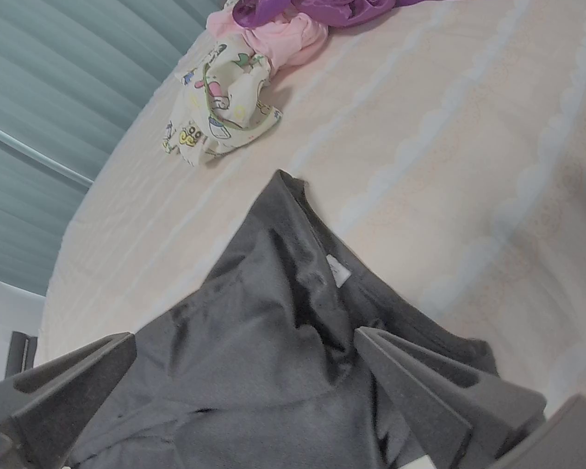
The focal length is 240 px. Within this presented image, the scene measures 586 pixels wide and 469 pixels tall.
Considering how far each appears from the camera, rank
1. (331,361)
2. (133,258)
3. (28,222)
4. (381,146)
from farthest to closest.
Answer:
(28,222), (133,258), (381,146), (331,361)

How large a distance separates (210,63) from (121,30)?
133.1cm

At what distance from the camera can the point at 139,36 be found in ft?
2.88

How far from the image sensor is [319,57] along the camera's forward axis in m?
0.26

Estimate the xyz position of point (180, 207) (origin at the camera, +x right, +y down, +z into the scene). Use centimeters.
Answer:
(-15.2, -3.6, 30.1)

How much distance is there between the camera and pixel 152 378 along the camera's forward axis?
19.5cm

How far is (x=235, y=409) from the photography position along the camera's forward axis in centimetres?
13.9

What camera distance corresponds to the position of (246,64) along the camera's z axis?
0.771 feet

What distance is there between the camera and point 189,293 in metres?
0.21

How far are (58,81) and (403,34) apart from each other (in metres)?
1.65

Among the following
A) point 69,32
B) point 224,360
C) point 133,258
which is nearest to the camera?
point 224,360

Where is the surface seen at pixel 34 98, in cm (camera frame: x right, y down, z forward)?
(-144.1, -78.2, 72.9)

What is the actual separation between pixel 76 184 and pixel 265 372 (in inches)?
73.39

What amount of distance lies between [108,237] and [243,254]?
18.30 inches

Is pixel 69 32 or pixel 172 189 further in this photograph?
pixel 69 32

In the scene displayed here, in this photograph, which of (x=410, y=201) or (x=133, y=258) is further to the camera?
(x=133, y=258)

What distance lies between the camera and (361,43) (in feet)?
0.74

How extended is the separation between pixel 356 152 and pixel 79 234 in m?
1.04

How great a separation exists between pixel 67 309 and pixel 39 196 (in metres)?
1.37

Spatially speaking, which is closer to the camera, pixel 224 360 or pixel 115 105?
pixel 224 360

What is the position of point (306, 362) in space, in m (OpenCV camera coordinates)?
(0.009, 0.067, 0.122)

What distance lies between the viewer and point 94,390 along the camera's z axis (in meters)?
0.05

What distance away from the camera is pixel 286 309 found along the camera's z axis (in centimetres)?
13.2
